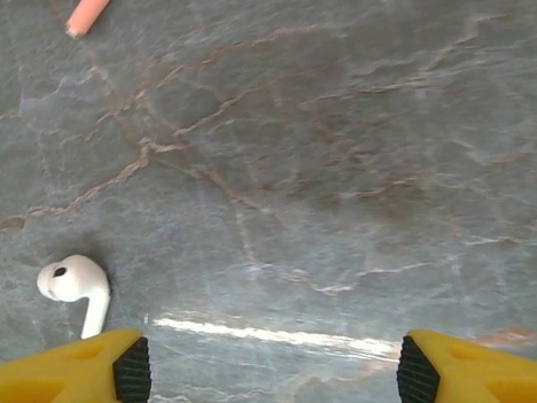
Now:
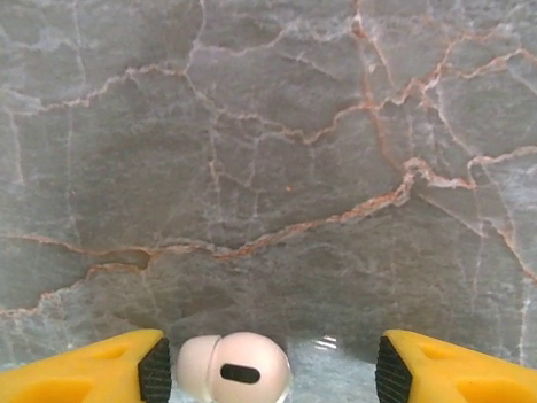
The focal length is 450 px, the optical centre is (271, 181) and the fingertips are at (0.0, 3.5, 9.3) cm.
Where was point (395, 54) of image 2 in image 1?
[117, 83]
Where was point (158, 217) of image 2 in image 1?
[23, 196]
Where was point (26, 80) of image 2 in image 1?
out of view
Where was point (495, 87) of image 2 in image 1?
[174, 89]
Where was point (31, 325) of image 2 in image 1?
out of view
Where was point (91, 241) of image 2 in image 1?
out of view
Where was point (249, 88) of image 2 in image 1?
[52, 117]
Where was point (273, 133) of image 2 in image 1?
[68, 138]
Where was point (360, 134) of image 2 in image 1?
[112, 130]
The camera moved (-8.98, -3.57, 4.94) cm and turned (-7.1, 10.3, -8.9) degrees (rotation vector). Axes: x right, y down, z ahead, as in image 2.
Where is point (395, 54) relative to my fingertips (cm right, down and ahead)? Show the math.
Match in image 1: (117, 83)
Lens distortion: small
Without the rotation = (117, 83) rotated by (7.1, -10.3, 8.9) degrees = (36, -21)
Disparity in x = 36 - 395 = -359 px
Pixels from centre = 36 - 271 = -235 px
Depth = (focal length * move right - pixels from centre * move ahead) / disparity = (450 * (-8.98) - (-235) * 4.94) / (-359) = (-4041 - (-1160.9)) / (-359) = -2880.1 / (-359) = 8.0 cm
Right of the camera = (x - centre x) * depth / focal length = (395 - 271) * 8.0 / 450 = 2.2 cm
Down from the camera = (y - centre y) * depth / focal length = (54 - 181) * 8.0 / 450 = -2.3 cm
Offset = (right, down, depth) - fingertips = (2.2, -2.3, 8.0) - (0.0, 3.5, 9.3) = (2.2, -5.8, -1.3) cm
Would closing now pinch that exact spot? no
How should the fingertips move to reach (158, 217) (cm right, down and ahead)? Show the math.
Match in image 1: (23, 196)
Lens distortion: small
Without the rotation = (23, 196) rotated by (7.1, -10.3, 8.9) degrees = (-93, 88)
Disparity in x = -93 - 158 = -251 px
Pixels from centre = -93 - 271 = -364 px
Depth = (focal length * move right - pixels from centre * move ahead) / disparity = (450 * (-8.98) - (-364) * 4.94) / (-251) = (-4041 - (-1798.16)) / (-251) = -2242.84 / (-251) = 8.9 cm
Right of the camera = (x - centre x) * depth / focal length = (158 - 271) * 8.9 / 450 = -2.2 cm
Down from the camera = (y - centre y) * depth / focal length = (217 - 181) * 8.9 / 450 = 0.7 cm
Offset = (right, down, depth) - fingertips = (-2.2, 0.7, 8.9) - (0.0, 3.5, 9.3) = (-2.2, -2.8, -0.4) cm
Would closing now pinch that exact spot? no
